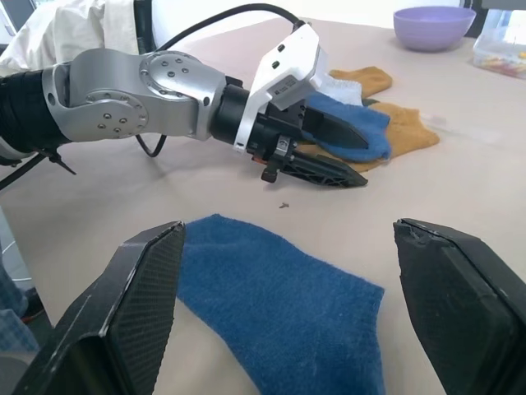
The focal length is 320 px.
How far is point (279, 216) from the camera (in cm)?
25.5
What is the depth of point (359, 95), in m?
0.390
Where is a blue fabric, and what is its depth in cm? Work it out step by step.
Pixel: (294, 317)
Endpoints: (186, 304), (379, 304)
Apparent size = 379 - 186 = 193 px
True size ≈ 11.2 cm
Distance from the camera = focal length · true size / apparent size = 320 · 11.2 / 193 = 18.6 cm
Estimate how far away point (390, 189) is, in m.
0.271
